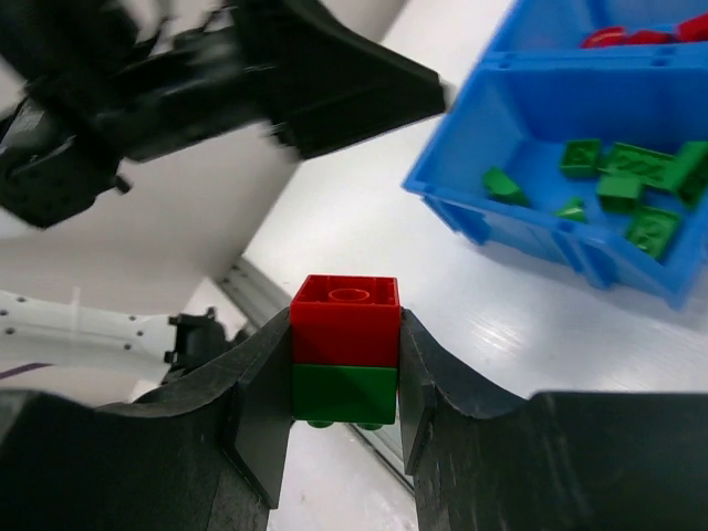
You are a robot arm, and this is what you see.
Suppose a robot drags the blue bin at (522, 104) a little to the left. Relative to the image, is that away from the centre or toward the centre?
toward the centre
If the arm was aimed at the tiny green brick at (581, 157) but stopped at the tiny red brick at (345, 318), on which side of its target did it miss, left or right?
left
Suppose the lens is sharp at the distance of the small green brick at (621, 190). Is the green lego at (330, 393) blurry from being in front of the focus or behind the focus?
in front of the focus
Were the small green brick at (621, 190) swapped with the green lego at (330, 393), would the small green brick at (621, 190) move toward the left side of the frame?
yes
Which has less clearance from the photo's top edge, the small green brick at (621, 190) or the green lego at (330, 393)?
the small green brick
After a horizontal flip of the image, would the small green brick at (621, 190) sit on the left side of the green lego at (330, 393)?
yes
